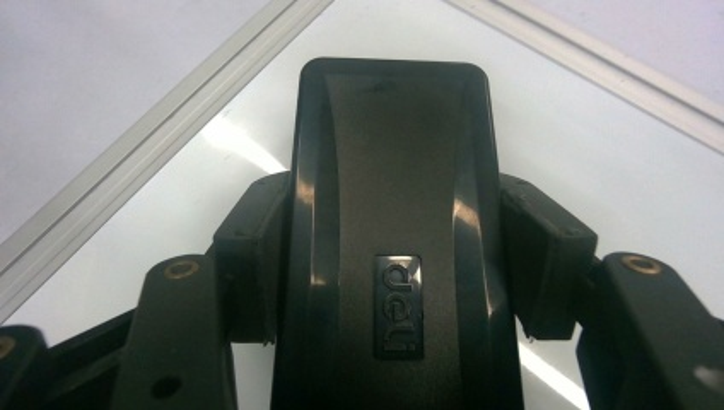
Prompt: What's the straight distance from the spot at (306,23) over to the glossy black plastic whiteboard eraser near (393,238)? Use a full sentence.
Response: The distance from the spot at (306,23) to the glossy black plastic whiteboard eraser near (393,238) is 97 millimetres.

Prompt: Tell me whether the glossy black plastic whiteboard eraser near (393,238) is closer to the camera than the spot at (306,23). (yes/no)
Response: yes

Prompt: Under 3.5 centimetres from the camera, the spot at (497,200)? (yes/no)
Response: no

